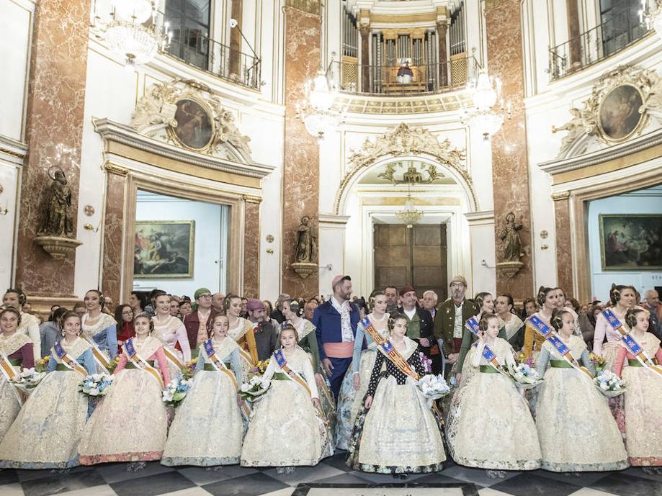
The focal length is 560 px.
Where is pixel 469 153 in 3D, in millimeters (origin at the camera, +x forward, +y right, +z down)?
(12448, 3107, -2113)

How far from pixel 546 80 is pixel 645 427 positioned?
891 cm

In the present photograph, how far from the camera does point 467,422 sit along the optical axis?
4.29 meters

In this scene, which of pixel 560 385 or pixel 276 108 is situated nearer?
pixel 560 385

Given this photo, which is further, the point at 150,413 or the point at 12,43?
the point at 12,43

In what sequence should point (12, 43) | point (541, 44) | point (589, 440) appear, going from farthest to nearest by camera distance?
point (541, 44), point (12, 43), point (589, 440)

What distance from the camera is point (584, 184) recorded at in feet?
34.7

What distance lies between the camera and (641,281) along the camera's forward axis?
39.3ft

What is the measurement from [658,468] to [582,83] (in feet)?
27.9

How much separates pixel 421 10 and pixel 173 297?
394 inches

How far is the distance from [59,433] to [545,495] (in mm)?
3778

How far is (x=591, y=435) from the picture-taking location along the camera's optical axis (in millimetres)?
4124

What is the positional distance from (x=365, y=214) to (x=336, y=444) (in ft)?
35.8

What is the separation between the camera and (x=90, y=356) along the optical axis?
498 cm

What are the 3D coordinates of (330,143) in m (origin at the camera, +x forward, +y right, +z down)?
(12.71, -0.01, -2.36)

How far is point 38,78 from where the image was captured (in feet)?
28.8

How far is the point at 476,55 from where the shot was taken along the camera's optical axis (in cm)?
1263

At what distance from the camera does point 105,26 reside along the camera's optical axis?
9.80 metres

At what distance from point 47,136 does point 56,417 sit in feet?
18.4

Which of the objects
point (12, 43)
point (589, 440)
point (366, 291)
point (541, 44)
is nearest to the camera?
point (589, 440)

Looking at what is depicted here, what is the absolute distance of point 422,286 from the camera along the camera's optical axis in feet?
49.9

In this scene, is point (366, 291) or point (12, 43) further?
point (366, 291)

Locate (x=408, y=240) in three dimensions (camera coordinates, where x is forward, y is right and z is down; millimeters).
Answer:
(15612, 2170, -219)
